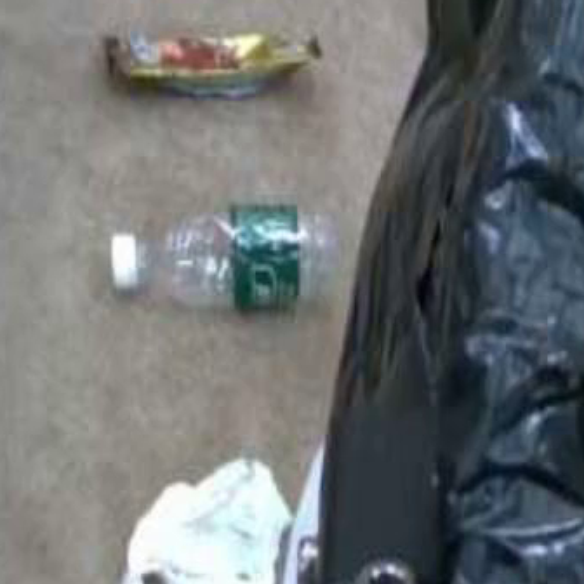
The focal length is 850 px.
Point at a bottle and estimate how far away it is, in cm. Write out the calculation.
Position in the image: (244, 259)
Endpoints: (112, 258), (334, 258)
Apparent size = 334 - 112 = 222 px
Real size ≈ 17.3 cm
Distance = focal length × real size / apparent size = 850 × 17.3 / 222 = 66.2 cm
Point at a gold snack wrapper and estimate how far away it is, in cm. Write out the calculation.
Position in the image: (238, 65)
Endpoints: (108, 65), (305, 65)
Apparent size = 305 - 108 = 197 px
Real size ≈ 18.1 cm
Distance = focal length × real size / apparent size = 850 × 18.1 / 197 = 78.1 cm
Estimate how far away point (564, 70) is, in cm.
11.4
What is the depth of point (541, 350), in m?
0.104
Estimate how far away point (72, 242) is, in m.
0.681
